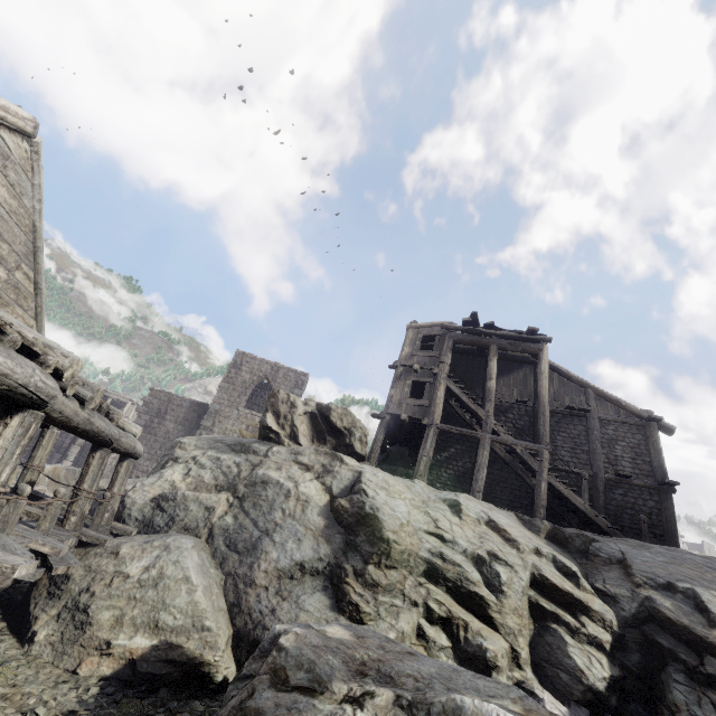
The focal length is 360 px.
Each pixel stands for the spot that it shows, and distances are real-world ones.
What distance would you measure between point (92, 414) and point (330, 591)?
6.40 meters

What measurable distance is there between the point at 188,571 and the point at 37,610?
269 centimetres

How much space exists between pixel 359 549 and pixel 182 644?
396cm

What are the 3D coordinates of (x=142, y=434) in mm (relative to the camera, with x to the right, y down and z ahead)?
(-15406, 5482, 25609)

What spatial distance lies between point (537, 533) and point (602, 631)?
3.39 metres

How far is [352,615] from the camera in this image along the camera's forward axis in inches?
301

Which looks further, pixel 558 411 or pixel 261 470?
pixel 558 411

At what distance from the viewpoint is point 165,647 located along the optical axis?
6738mm

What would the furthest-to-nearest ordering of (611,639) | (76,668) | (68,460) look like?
(68,460)
(611,639)
(76,668)

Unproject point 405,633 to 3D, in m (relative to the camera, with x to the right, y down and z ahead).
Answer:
(1.02, 5.92, 7.68)

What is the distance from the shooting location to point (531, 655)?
8500mm

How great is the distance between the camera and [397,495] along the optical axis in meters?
10.2

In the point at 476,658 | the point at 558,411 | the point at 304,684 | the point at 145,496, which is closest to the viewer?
the point at 304,684

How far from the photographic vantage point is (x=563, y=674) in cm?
795

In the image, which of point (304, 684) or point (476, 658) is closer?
point (304, 684)

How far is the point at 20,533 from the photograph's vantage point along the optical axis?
20.2ft

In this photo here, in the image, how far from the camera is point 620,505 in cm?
1523

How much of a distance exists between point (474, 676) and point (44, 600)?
27.5 feet

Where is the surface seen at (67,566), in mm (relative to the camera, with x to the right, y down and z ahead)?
(-5382, 3868, 6637)

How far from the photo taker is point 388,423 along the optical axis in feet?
56.5

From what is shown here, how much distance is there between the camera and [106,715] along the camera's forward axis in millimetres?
5566

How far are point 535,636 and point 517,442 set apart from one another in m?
7.68

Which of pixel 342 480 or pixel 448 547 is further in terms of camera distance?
pixel 342 480
